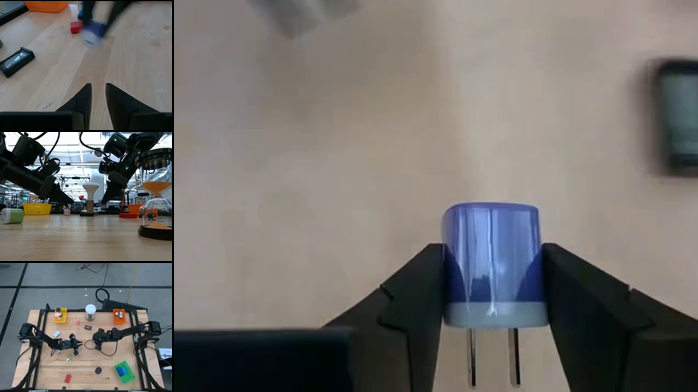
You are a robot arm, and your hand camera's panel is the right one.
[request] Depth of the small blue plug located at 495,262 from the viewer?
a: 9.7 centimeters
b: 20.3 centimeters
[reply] a
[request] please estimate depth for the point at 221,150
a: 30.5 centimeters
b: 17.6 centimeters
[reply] b
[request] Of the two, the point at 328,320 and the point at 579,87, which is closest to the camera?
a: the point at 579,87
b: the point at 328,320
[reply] b
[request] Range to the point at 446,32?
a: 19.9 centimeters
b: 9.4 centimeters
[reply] a
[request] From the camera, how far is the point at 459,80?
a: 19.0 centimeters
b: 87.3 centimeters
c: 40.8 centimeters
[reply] a
